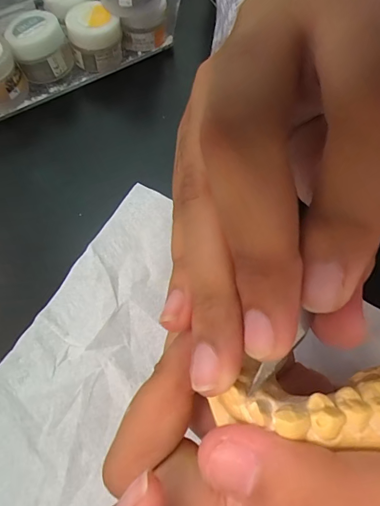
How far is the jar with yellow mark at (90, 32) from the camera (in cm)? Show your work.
Edge pixels: (94, 0), (94, 73)
True size ≈ 4.5 cm
Size in pixels = 73 - 0 = 73 px
Focal length ≈ 350 px
Distance from the camera = focal length × true size / size in pixels = 350 × 4.5 / 73 = 21.6 cm
